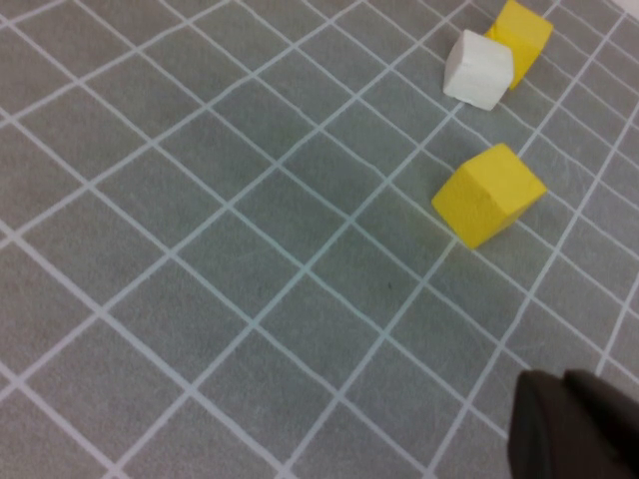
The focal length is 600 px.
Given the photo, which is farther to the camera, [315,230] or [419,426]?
[315,230]

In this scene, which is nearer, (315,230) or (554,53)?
(315,230)

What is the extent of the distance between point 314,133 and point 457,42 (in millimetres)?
124

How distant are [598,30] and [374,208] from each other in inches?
11.79

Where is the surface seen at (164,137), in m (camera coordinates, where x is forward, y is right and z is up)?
(0.301, -0.076, 0.057)

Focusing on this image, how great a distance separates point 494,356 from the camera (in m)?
0.298

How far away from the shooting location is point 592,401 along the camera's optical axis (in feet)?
0.329

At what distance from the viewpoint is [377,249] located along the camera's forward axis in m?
0.308

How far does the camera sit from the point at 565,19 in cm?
48.1

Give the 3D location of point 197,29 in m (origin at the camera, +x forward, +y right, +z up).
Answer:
(0.345, -0.068, 0.127)

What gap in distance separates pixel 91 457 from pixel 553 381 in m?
0.174

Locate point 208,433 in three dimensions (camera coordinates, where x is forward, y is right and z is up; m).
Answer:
(0.237, -0.043, -0.071)

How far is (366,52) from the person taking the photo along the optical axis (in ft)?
1.257

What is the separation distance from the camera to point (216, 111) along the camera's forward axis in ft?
1.050

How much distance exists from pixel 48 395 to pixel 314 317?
4.44 inches

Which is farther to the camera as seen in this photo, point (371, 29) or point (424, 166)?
point (371, 29)

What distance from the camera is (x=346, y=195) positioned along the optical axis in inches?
12.58

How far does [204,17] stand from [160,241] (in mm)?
154

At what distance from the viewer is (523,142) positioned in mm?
388

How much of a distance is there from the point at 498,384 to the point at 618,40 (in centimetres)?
34.5

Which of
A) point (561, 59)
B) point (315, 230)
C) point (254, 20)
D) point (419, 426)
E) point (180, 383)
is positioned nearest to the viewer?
point (180, 383)

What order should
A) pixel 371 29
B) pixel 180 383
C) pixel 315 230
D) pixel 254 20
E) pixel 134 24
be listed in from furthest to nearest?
pixel 371 29, pixel 254 20, pixel 134 24, pixel 315 230, pixel 180 383

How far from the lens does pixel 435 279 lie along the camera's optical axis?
310 millimetres
